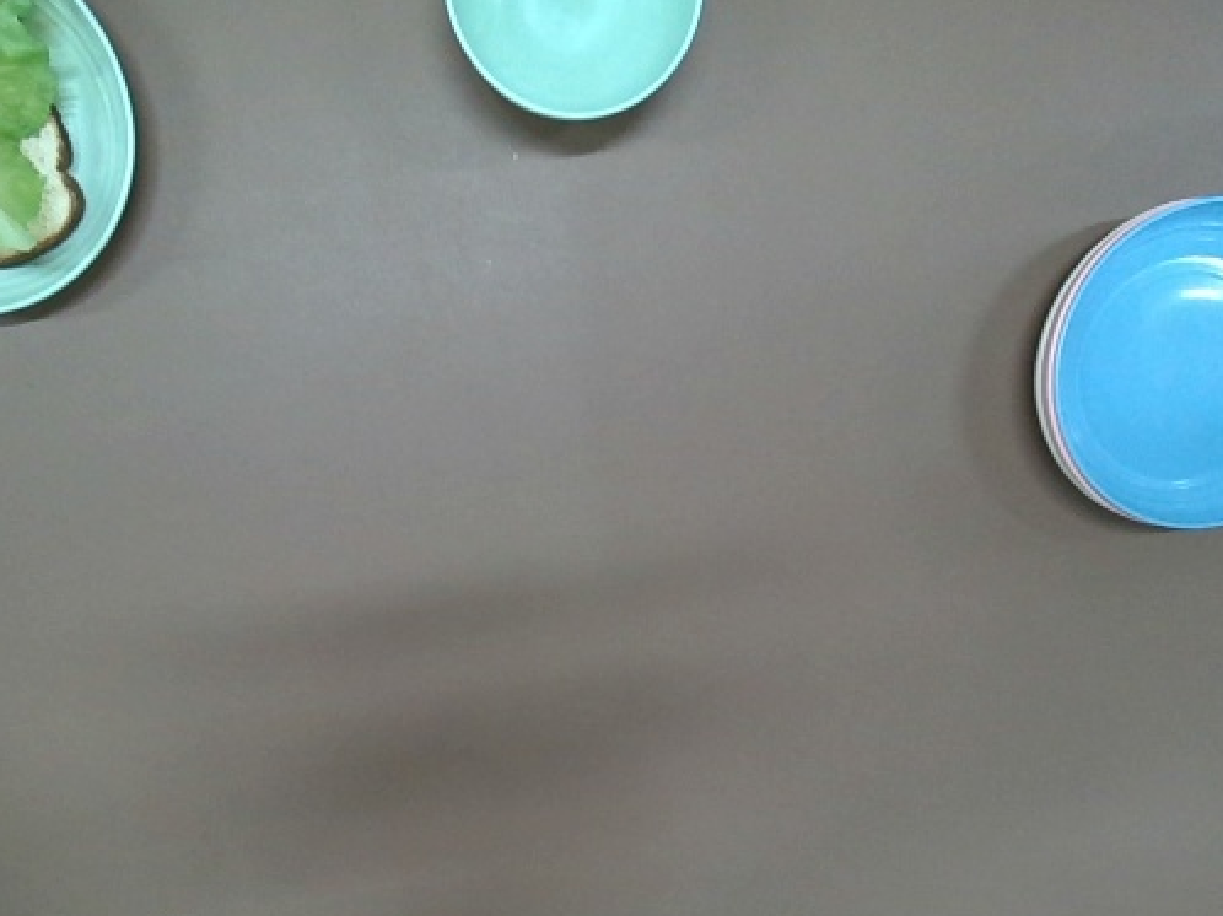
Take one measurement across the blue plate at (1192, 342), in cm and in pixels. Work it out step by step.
True size ≈ 19.9 cm
Edge pixels: (1189, 202), (1189, 526)
Apparent size = 526 - 202 = 324 px
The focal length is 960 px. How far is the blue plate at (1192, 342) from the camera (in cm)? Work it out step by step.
Distance = focal length * true size / apparent size = 960 * 19.9 / 324 = 59.0 cm
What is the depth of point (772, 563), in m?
0.615
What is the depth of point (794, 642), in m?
0.628
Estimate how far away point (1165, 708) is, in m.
0.664
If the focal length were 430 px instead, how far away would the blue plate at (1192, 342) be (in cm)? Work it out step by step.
Distance = focal length * true size / apparent size = 430 * 19.9 / 324 = 26.4 cm
